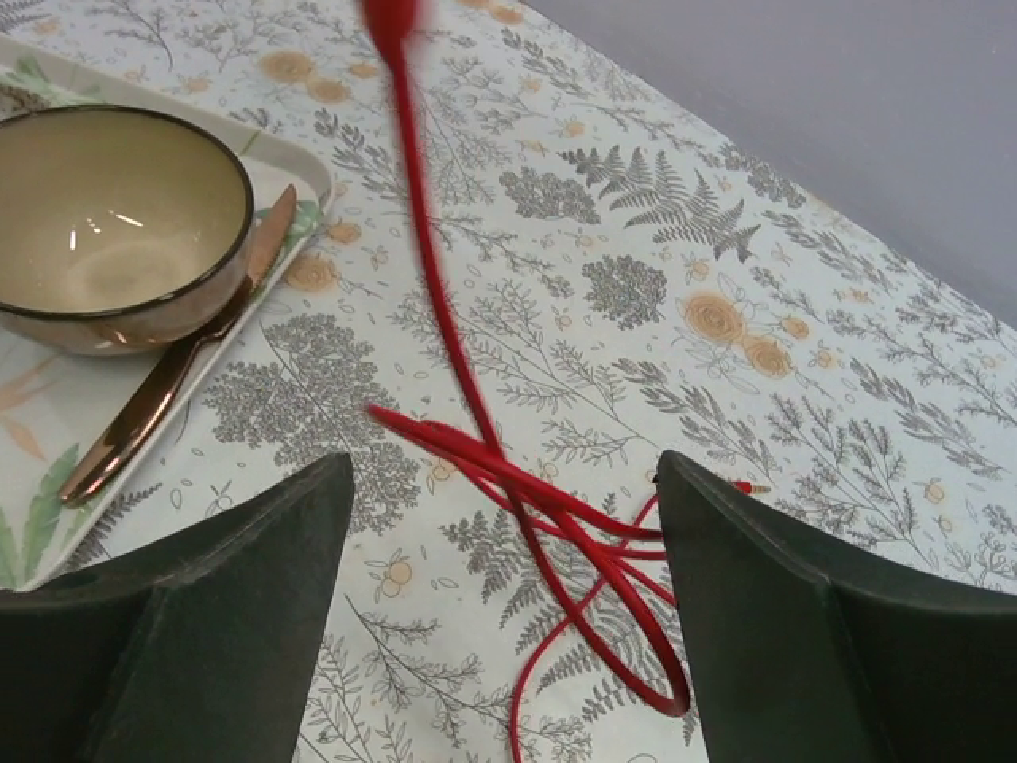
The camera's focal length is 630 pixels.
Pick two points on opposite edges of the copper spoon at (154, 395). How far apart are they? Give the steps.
Real size ≈ 19.8 cm
Edge pixels: (71, 506), (294, 211)
Size in the image = √((294 - 71)² + (506 - 211)²) = 370 px
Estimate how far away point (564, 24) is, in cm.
58.2
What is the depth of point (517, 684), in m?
0.264
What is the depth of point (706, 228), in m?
0.447
